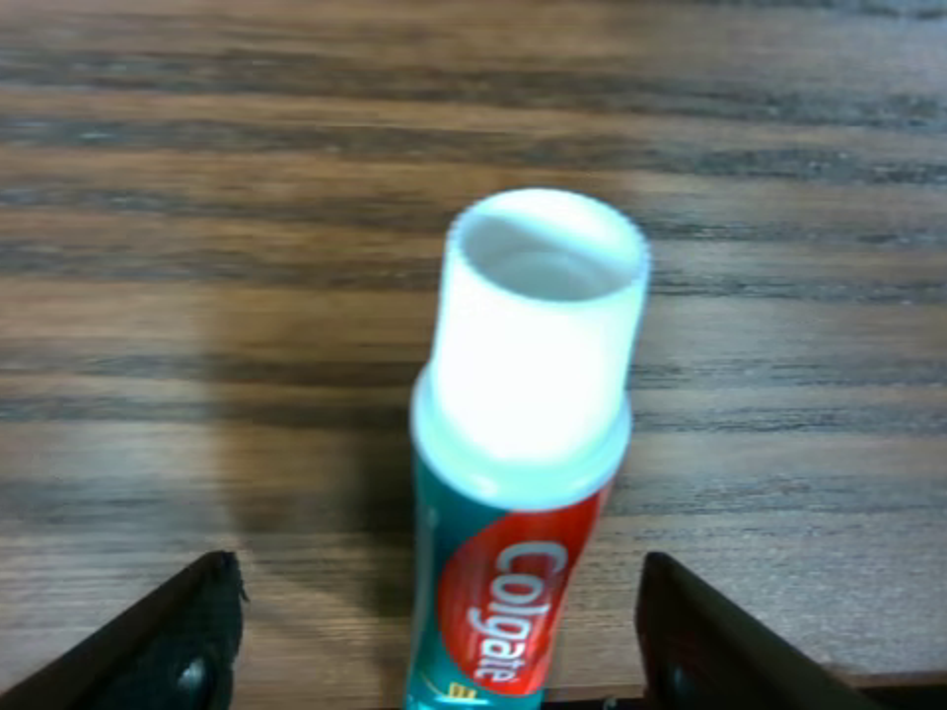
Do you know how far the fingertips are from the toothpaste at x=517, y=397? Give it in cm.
That's about 5.0 centimetres.
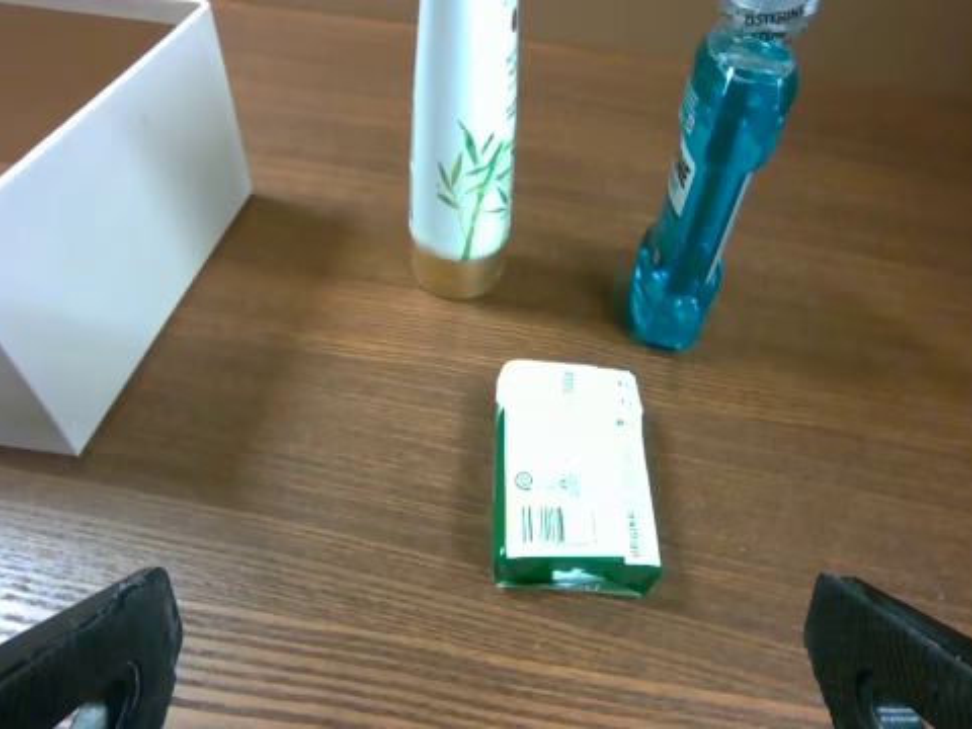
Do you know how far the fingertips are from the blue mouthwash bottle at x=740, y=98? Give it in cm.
That's about 20.3 centimetres.
